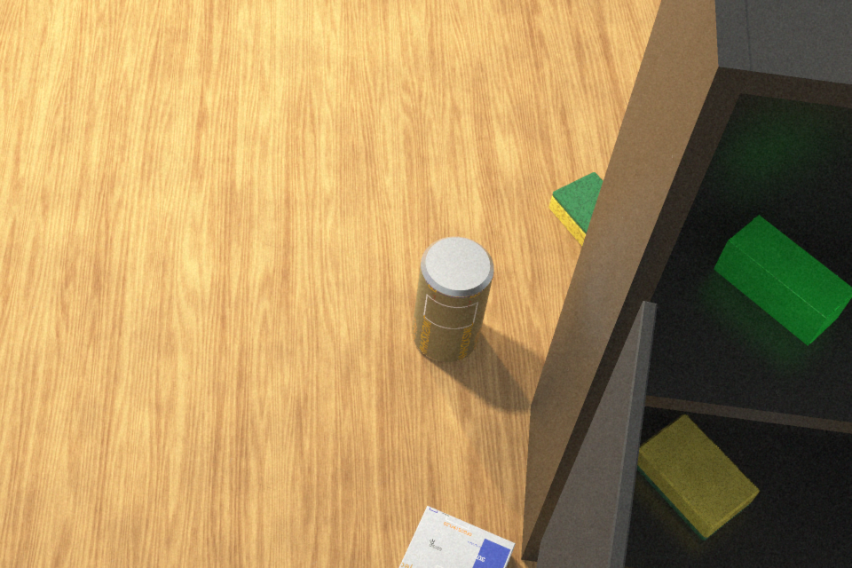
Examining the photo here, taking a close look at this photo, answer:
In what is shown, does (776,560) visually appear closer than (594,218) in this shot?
No

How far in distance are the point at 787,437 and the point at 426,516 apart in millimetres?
354

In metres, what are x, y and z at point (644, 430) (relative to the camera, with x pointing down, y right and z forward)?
(0.136, 0.203, 1.074)

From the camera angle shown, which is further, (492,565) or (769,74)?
(492,565)

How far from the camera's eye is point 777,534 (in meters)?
1.025

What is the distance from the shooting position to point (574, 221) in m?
1.195

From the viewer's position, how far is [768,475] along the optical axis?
3.470 ft

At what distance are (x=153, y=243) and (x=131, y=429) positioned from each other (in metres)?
0.208

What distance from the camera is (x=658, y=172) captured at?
2.033ft

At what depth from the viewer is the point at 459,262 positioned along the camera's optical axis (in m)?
1.032

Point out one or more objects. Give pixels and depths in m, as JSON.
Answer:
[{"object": "sponge", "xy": [695, 477], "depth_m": 1.018}]

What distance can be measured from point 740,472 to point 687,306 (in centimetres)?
28.9

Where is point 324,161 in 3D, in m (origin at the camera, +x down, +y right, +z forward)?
(-0.132, -0.109, 1.244)

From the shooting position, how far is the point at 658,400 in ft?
2.492

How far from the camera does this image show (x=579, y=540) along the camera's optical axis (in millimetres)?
672

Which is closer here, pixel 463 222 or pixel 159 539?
pixel 159 539

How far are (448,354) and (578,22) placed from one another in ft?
1.680

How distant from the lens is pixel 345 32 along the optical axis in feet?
4.451
